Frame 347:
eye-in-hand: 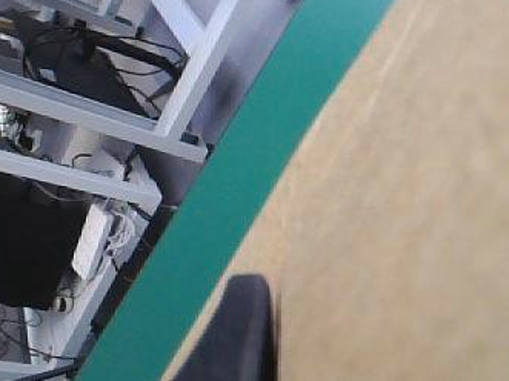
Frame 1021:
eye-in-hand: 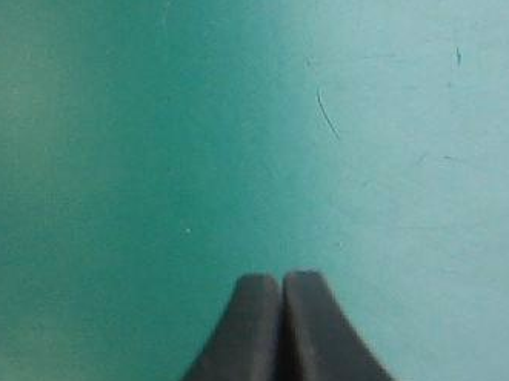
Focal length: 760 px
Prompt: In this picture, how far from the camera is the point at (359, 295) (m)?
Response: 0.25

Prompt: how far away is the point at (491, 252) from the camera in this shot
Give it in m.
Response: 0.25

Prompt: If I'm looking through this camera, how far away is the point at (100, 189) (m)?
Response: 0.27

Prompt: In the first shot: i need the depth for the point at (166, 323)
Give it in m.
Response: 0.57

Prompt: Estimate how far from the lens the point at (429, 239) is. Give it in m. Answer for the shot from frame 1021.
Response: 0.25

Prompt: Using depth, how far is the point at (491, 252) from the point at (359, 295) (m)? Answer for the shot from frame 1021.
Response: 0.05

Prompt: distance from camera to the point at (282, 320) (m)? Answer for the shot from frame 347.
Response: 0.10

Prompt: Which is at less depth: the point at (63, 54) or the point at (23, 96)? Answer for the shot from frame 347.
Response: point at (23, 96)

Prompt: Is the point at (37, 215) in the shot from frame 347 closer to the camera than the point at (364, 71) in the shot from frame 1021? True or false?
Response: false

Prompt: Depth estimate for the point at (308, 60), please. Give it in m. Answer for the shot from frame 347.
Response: 0.52

